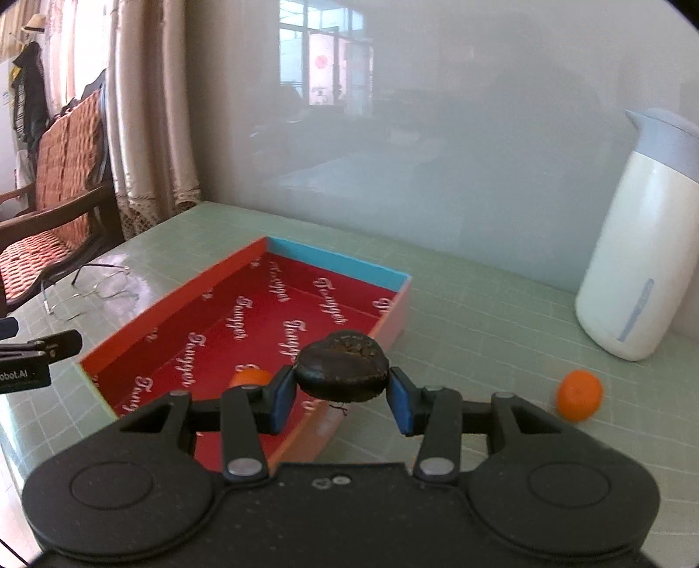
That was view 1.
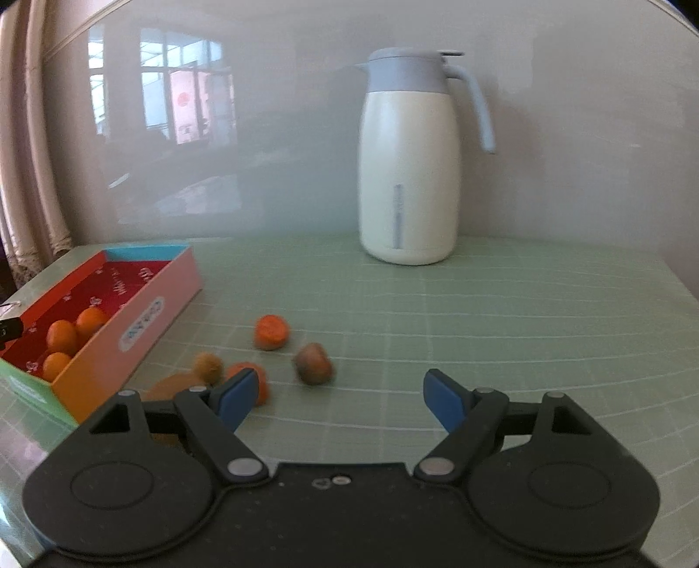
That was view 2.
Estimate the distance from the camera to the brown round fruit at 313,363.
231 mm.
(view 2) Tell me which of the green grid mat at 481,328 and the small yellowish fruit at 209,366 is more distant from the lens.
The green grid mat.
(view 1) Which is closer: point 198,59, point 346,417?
Point 346,417.
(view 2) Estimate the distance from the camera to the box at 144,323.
274 mm.
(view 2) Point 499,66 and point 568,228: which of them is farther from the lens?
Point 568,228.
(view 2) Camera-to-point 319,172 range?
487 mm.
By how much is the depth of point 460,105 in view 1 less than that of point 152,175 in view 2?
174 mm.
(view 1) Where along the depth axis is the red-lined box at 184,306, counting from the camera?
274 mm.
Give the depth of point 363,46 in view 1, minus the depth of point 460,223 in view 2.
-119 mm.
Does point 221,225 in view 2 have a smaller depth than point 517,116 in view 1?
No.
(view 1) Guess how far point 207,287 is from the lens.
295 mm.
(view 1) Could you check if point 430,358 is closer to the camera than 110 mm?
No.
